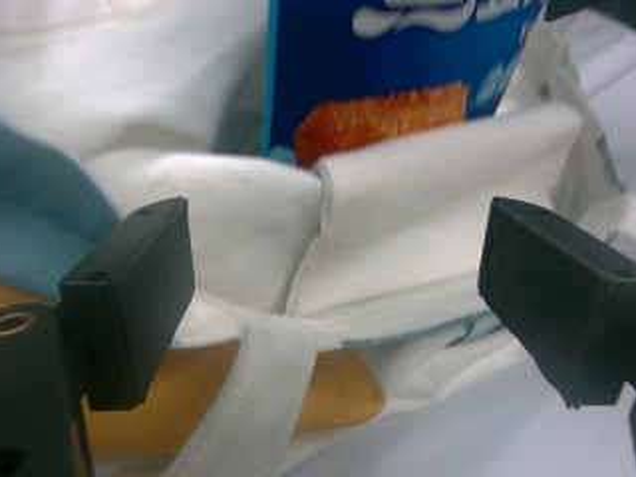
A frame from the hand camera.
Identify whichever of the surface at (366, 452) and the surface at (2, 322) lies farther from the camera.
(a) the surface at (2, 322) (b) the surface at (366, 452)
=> (b) the surface at (366, 452)
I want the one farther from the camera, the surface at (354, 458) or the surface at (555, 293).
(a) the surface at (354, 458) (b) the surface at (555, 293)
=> (a) the surface at (354, 458)
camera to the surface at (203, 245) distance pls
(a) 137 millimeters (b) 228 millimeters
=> (a) 137 millimeters
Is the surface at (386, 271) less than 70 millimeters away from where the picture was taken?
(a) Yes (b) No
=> (b) No
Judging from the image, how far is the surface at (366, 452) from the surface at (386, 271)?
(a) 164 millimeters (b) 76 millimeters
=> (b) 76 millimeters
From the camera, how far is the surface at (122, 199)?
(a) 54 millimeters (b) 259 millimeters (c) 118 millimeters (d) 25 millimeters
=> (c) 118 millimeters
